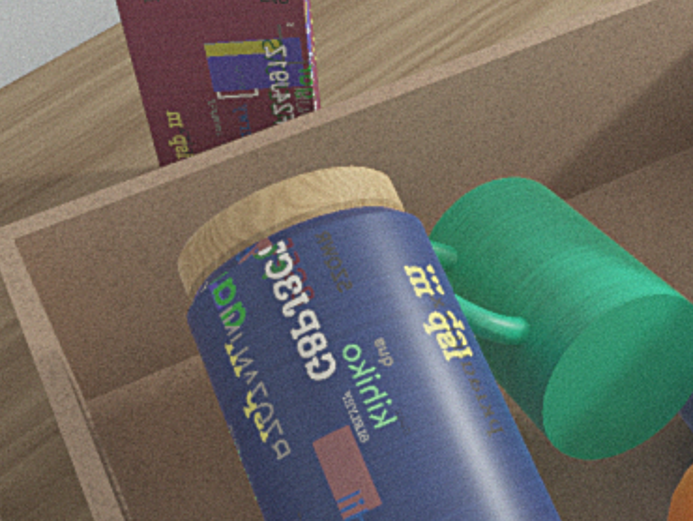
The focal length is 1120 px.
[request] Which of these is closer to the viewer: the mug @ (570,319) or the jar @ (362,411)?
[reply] The jar
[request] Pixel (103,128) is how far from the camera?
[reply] 644 millimeters
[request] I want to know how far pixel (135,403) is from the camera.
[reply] 521 millimeters
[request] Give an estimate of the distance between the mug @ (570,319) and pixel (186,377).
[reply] 213 millimeters
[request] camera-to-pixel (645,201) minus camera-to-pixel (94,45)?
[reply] -108 millimeters
